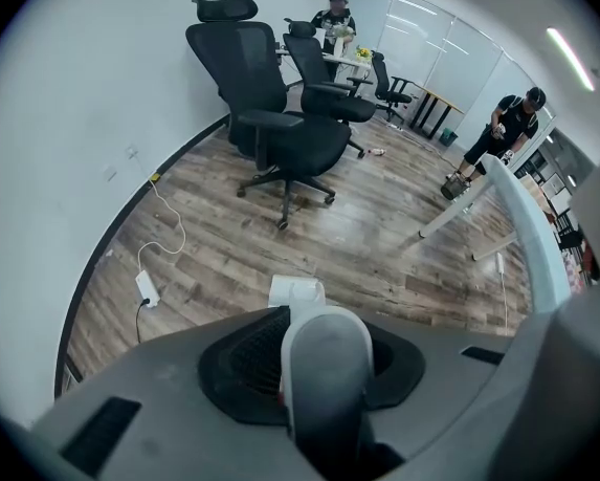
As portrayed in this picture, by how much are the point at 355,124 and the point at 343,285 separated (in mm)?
2007

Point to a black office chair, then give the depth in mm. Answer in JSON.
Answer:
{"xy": [288, 135], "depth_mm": 664}

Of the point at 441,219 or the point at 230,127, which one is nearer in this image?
the point at 230,127

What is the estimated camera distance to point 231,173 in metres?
1.122

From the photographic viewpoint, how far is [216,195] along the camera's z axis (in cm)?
102.5

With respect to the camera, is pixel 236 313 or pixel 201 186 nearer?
pixel 236 313

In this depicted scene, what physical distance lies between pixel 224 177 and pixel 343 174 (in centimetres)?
95.5

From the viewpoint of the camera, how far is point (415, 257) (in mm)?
954

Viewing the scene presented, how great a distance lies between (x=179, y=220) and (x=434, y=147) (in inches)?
131.08

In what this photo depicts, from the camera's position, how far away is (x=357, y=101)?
3.306 ft

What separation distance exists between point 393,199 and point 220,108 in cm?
195.4

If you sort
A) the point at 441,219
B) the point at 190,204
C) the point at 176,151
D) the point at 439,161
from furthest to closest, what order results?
the point at 439,161, the point at 176,151, the point at 190,204, the point at 441,219

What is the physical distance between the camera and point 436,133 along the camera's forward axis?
6.805 ft

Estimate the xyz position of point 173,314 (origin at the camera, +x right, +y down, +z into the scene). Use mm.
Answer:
(-678, 406, 689)

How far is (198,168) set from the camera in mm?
1128

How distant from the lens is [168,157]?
1059 mm

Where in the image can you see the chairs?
(308, 61)

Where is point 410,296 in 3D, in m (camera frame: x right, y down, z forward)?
(0.685, 0.355, 0.840)

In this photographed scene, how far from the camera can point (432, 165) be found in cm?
152.3
